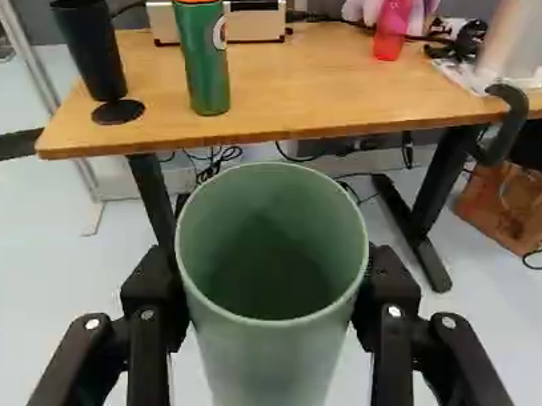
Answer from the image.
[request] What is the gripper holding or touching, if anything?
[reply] It appears to be holding a pale green, round container with an open top.
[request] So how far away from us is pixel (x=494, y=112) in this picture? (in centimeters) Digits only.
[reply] 58.2
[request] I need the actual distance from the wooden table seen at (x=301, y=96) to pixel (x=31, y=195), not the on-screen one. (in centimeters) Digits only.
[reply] 136.4
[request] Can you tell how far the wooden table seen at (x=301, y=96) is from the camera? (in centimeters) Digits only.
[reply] 62.5
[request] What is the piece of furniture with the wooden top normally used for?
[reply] It is normally used as a surface to work at or put things on.
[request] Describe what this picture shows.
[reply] A gripper's black fingers are around a pale green, open-topped container in front of a wooden-topped desk with black legs, which has several items on it and cables beneath it.
